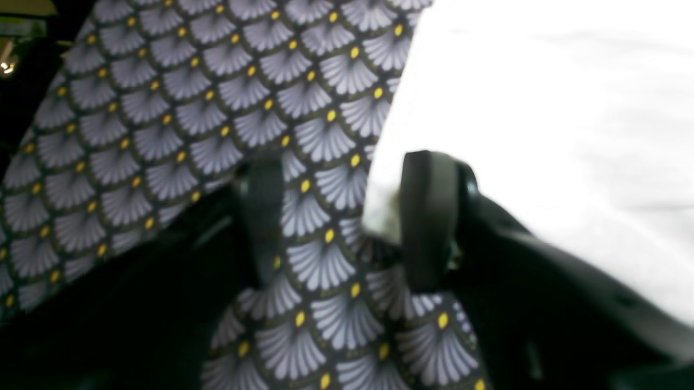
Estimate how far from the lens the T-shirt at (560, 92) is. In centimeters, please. 15.8
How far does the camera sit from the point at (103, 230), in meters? 0.181
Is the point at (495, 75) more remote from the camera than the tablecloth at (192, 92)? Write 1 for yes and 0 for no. 0
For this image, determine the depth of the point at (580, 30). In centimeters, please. 16.6
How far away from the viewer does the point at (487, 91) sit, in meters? 0.165
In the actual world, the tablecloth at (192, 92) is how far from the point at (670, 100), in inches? 9.6
